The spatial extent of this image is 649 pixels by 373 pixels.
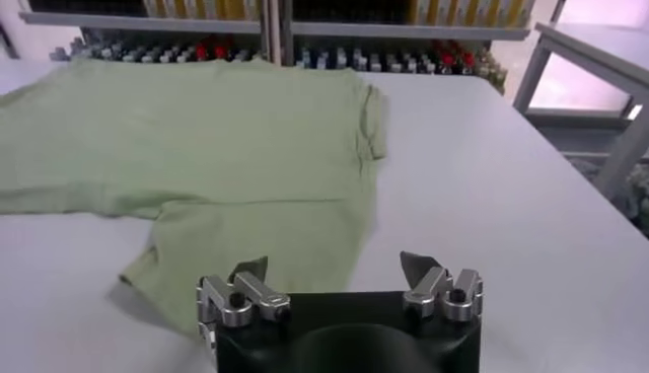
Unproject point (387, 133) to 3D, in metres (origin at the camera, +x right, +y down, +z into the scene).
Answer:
(0.081, -0.078, 0.458)

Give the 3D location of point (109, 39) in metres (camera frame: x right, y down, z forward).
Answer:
(-0.937, -0.647, 1.423)

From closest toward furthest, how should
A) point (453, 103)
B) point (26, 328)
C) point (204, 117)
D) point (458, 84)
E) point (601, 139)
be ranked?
point (26, 328) < point (204, 117) < point (453, 103) < point (458, 84) < point (601, 139)

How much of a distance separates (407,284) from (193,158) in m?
0.27

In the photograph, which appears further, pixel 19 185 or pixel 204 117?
pixel 204 117

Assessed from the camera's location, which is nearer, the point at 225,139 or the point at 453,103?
the point at 225,139

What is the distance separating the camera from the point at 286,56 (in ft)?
4.11

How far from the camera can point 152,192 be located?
322 mm

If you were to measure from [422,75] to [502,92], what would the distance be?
3.018 feet

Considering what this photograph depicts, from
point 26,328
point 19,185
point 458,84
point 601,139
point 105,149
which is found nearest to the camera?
point 26,328

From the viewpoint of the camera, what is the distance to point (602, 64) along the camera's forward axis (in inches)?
33.17

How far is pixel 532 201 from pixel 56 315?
43.3cm

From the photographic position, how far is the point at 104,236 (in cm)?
29.2

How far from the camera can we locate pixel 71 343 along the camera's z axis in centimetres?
22.0

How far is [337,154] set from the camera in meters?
0.41

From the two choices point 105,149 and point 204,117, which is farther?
point 204,117

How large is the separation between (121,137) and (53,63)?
361mm

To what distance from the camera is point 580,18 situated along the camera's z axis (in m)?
1.71

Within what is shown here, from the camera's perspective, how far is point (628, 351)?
234 mm

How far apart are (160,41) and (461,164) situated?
1518 millimetres

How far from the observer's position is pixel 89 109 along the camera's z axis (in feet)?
1.56

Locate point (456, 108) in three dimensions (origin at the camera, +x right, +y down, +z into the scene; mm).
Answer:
(202, -128, 527)

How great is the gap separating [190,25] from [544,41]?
1203mm
